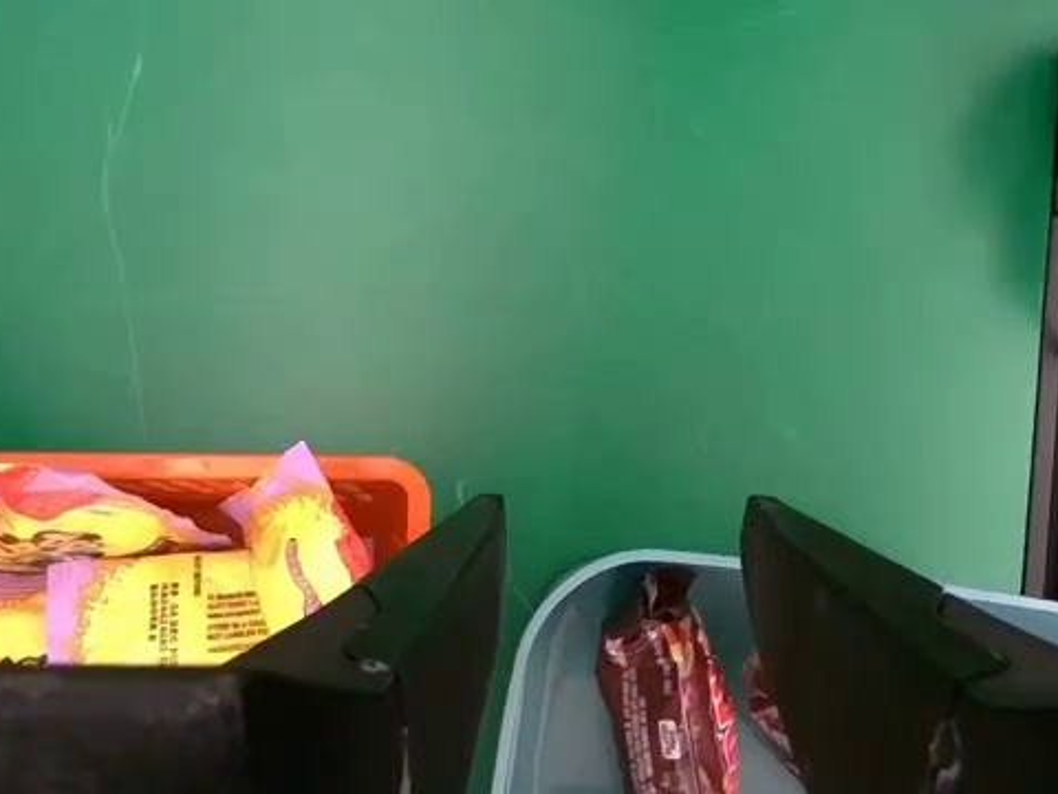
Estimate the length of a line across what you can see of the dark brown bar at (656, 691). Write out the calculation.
Actual size ≈ 3.0 cm
Opposite edges: (609, 705), (722, 673)
Apparent size = √((722 - 609)² + (705 - 673)²) = 117 px
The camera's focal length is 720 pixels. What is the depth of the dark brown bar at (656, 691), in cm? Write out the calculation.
Depth = focal length × actual size / apparent size = 720 × 3.0 / 117 = 18.5 cm
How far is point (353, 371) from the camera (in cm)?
21.2
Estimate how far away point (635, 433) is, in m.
0.22
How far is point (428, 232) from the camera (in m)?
0.22
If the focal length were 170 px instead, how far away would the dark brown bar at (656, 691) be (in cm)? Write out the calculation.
Depth = focal length × actual size / apparent size = 170 × 3.0 / 117 = 4.4 cm
